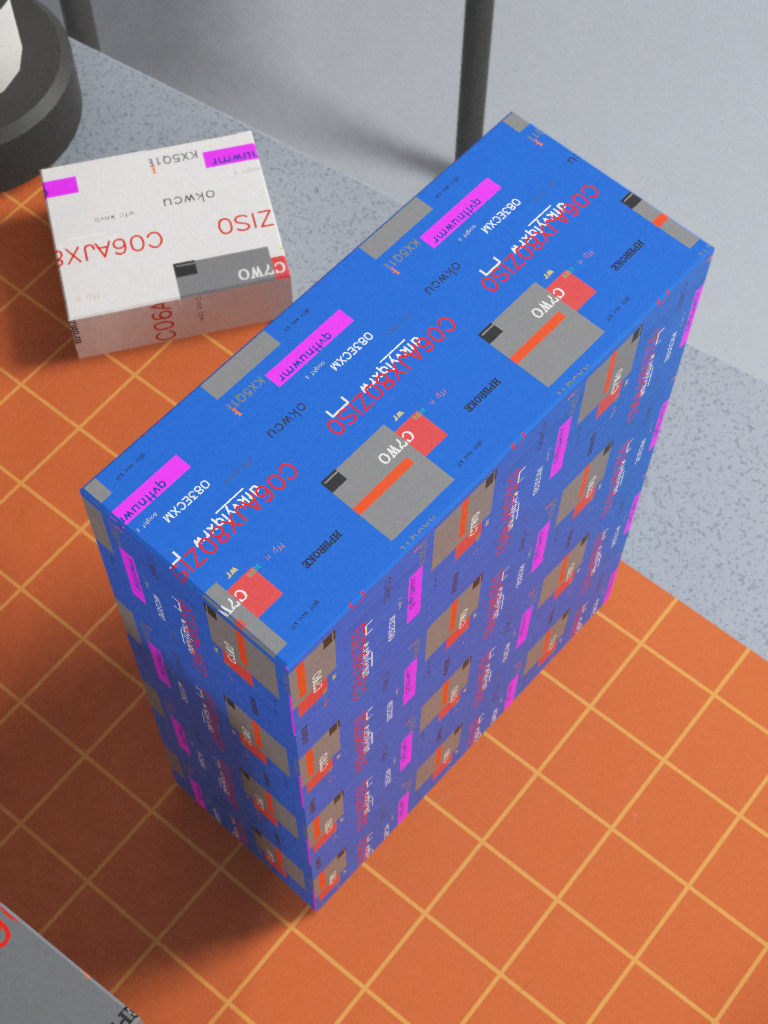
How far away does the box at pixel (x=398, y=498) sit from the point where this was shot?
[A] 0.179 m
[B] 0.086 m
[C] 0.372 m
[C] 0.372 m
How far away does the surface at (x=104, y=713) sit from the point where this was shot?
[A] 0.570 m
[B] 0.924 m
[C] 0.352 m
[A] 0.570 m
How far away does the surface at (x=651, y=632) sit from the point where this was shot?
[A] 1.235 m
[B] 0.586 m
[B] 0.586 m
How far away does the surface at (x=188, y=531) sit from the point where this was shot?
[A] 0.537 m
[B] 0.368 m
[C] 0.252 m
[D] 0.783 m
[B] 0.368 m
